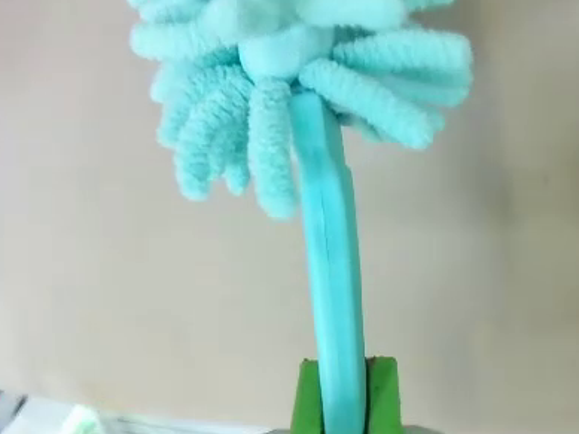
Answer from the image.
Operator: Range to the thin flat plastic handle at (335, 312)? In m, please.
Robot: Approx. 0.108 metres.
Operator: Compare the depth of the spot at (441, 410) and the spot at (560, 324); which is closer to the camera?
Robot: The spot at (560, 324).
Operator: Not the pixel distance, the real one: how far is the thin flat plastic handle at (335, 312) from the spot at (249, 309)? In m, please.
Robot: Approx. 0.233 metres.
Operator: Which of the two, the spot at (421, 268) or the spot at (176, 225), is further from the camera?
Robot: The spot at (176, 225).
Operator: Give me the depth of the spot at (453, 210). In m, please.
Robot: Approx. 0.244 metres.
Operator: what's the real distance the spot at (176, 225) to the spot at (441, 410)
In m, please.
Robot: Approx. 0.201 metres.
